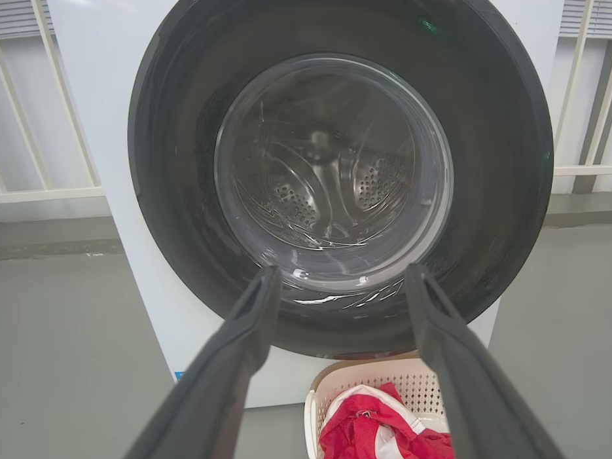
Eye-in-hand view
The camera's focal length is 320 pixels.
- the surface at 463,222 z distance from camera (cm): 41
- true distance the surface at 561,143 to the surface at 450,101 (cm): 146
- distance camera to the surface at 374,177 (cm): 48
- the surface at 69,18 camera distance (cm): 40
